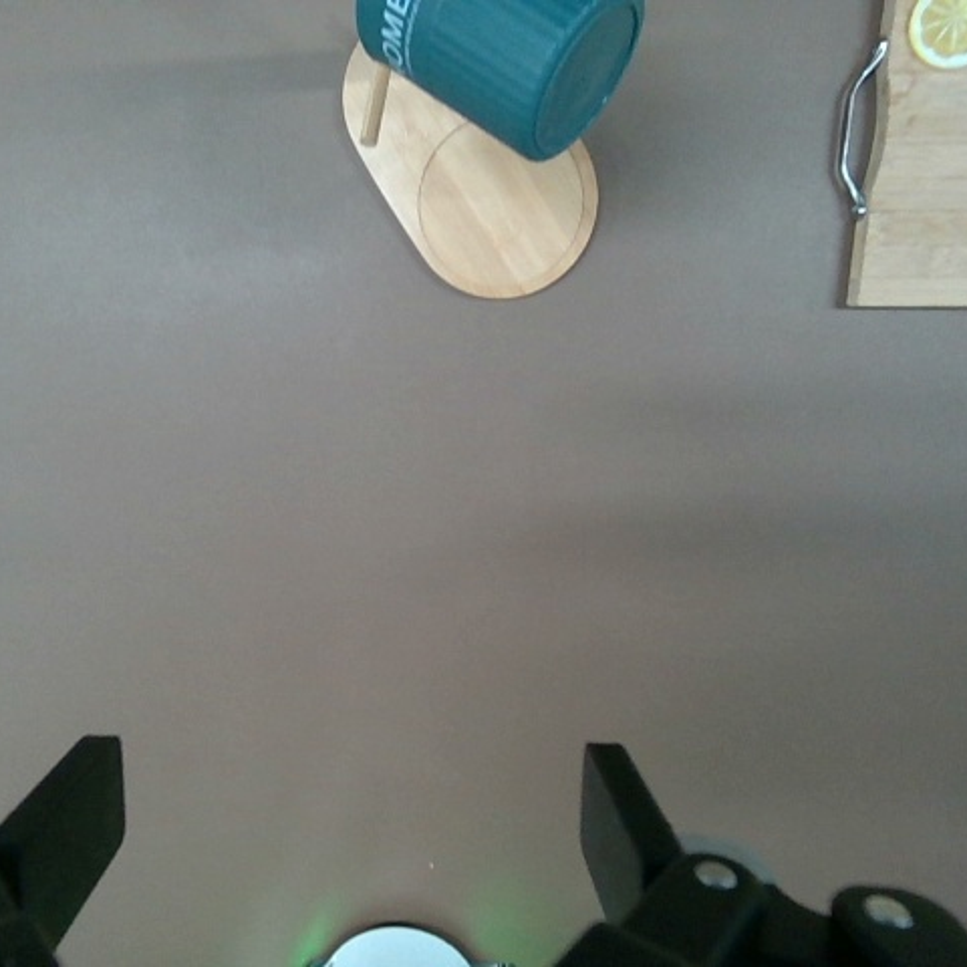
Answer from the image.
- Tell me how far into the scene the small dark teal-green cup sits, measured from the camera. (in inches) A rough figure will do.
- About 12 in.
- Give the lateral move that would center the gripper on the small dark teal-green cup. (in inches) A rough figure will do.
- 2 in to the right.
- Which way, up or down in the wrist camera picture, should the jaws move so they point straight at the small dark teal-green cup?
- Up.
